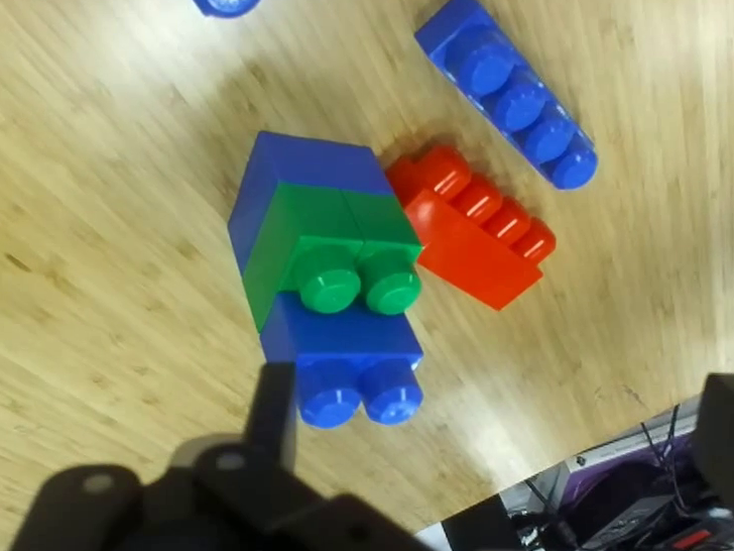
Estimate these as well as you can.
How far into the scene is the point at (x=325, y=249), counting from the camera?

approximately 32.0 cm

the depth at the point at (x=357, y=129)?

approximately 37.8 cm

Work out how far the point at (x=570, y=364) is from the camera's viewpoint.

approximately 61.9 cm

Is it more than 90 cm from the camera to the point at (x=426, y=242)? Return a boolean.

false

